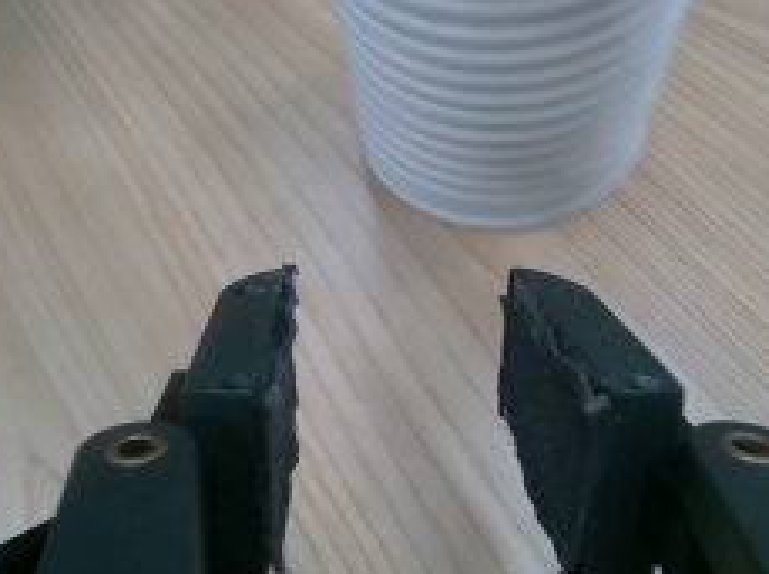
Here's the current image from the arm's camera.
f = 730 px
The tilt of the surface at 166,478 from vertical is 51°.
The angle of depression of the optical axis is 62°.
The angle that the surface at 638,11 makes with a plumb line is 1°.
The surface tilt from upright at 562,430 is 10°.
